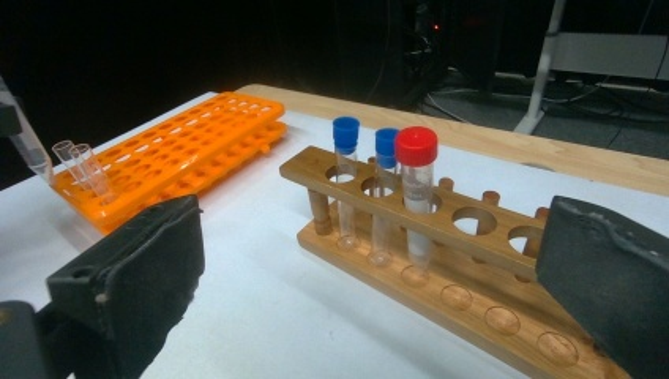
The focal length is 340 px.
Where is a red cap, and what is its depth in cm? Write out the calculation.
Location: (417, 141)
Edge pixels: (396, 146), (436, 146)
Size in pixels = 436 - 396 = 40 px
Physical size ≈ 1.8 cm
Distance from the camera = focal length × physical size / size in pixels = 340 × 1.8 / 40 = 15.3 cm
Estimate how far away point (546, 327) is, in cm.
20.3
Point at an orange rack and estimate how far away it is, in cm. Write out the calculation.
Location: (168, 161)
Edge pixels: (75, 209), (283, 108)
Size in pixels = √((283 - 75)² + (209 - 108)²) = 231 px
Physical size ≈ 23.8 cm
Distance from the camera = focal length × physical size / size in pixels = 340 × 23.8 / 231 = 35.0 cm
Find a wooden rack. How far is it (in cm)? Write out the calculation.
Location: (482, 296)
Edge pixels: (428, 318), (497, 196)
Size in pixels = √((497 - 428)² + (318 - 196)²) = 140 px
Physical size ≈ 9.2 cm
Distance from the camera = focal length × physical size / size in pixels = 340 × 9.2 / 140 = 22.3 cm
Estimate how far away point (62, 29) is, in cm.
91.2
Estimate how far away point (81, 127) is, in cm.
100.5
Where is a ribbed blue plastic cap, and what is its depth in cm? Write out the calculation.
Location: (344, 123)
Edge pixels: (346, 117), (346, 153)
Size in pixels = 153 - 117 = 36 px
Physical size ≈ 2.2 cm
Distance from the camera = focal length × physical size / size in pixels = 340 × 2.2 / 36 = 20.8 cm
